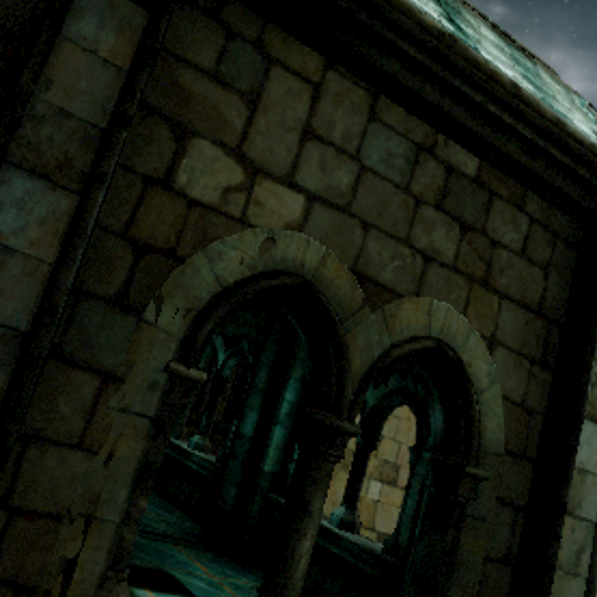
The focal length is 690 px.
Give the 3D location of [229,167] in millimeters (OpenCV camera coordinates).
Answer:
(-336, -651, 3303)

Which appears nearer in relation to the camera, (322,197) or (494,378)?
(322,197)

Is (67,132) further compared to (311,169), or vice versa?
(311,169)

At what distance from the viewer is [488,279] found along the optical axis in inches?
176

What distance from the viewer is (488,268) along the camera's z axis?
4.46 meters

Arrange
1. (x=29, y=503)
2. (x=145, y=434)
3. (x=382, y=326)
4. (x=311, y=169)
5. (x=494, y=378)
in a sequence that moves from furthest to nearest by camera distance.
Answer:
(x=494, y=378) → (x=382, y=326) → (x=311, y=169) → (x=145, y=434) → (x=29, y=503)

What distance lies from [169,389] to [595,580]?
3169 mm

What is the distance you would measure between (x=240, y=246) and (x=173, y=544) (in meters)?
7.31

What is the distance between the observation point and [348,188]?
148 inches

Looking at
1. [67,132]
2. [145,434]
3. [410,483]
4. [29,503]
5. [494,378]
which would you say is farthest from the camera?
[410,483]

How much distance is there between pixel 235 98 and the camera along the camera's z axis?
3.30 meters

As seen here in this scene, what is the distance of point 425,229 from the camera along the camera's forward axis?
4.13 metres

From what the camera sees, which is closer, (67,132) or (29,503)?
(67,132)

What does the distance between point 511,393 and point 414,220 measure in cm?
133

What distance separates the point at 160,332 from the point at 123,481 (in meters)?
0.65

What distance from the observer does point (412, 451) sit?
8665 millimetres

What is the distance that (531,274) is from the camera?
4714 millimetres

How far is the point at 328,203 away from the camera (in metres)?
3.70

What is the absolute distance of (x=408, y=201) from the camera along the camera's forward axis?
4.03 metres

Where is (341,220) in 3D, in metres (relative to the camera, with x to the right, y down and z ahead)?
(0.23, -0.44, 3.75)

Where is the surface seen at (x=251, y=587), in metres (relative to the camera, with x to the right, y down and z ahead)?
(-0.62, 3.42, 9.04)

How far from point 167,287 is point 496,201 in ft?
7.69

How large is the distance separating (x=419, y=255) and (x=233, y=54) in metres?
1.61
